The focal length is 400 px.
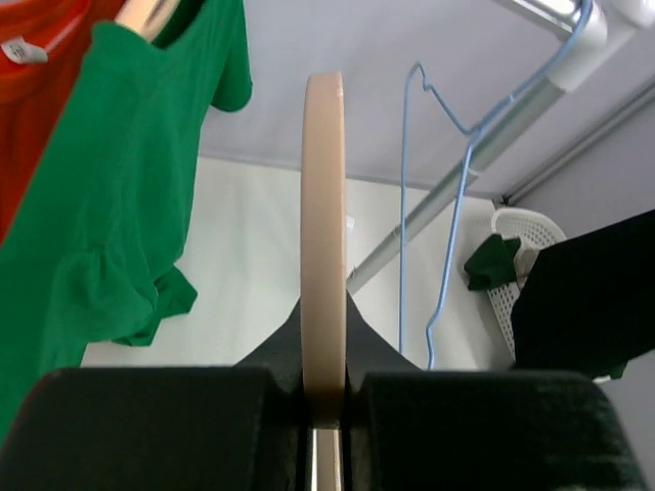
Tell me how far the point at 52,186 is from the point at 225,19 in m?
0.287

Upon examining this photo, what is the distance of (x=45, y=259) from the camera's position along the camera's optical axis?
0.179m

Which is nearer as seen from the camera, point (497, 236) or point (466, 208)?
point (497, 236)

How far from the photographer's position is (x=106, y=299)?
25.2 centimetres

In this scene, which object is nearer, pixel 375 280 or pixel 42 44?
pixel 42 44

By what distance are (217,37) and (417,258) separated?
1.779ft

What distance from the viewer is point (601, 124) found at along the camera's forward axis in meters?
0.804

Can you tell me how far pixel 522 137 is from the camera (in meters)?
0.819

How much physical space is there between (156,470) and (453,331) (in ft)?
2.497

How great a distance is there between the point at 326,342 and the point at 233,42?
49.2cm

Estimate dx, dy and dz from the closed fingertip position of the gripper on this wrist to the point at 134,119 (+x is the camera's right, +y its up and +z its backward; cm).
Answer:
(-10.2, 8.6, -6.0)

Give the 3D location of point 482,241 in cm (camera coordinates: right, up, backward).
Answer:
(32.1, 1.4, -84.6)

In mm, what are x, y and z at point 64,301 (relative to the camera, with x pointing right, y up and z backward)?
(-142, -28, -212)

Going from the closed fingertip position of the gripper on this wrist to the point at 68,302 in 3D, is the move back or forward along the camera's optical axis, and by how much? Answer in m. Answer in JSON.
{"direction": "forward", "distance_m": 0.070}

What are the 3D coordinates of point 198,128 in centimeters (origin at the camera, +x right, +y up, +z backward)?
(-13.3, 12.0, -39.9)

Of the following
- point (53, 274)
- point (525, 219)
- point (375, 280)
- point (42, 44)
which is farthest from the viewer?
point (525, 219)

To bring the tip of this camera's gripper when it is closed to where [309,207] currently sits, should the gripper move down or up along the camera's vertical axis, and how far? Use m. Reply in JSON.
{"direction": "up", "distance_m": 0.025}

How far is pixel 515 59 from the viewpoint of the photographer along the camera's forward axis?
635 millimetres

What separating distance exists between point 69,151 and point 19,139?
0.705 feet

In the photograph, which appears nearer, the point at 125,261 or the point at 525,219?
the point at 125,261

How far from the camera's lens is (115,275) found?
0.248 metres

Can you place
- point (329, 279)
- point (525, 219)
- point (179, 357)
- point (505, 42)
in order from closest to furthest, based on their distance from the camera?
point (329, 279), point (179, 357), point (505, 42), point (525, 219)

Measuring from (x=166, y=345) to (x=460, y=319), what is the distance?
1.696ft

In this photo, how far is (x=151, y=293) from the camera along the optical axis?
33.6 centimetres

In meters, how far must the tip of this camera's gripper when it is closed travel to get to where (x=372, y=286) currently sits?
0.575

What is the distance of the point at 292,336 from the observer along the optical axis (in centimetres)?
9.7

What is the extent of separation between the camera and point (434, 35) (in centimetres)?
57.3
